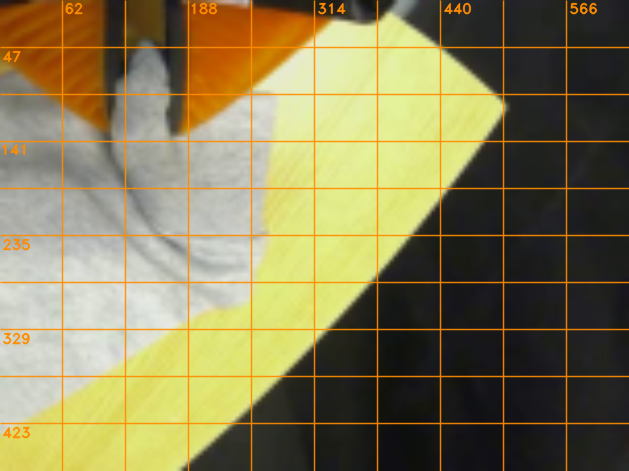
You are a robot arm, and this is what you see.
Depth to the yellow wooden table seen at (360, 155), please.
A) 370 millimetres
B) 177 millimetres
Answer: B)
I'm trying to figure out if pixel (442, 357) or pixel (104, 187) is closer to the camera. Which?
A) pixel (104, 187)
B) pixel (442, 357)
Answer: A)
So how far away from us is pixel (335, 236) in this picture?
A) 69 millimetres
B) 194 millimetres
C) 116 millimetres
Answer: B)
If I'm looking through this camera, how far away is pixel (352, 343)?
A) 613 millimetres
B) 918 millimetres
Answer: A)
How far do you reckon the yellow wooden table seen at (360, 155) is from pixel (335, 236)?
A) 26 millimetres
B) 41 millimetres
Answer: B)
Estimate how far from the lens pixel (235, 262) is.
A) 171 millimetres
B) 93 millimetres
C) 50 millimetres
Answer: A)
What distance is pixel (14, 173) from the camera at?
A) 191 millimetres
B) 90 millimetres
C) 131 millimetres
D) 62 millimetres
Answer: C)
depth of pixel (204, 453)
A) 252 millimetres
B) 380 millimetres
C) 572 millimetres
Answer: C)
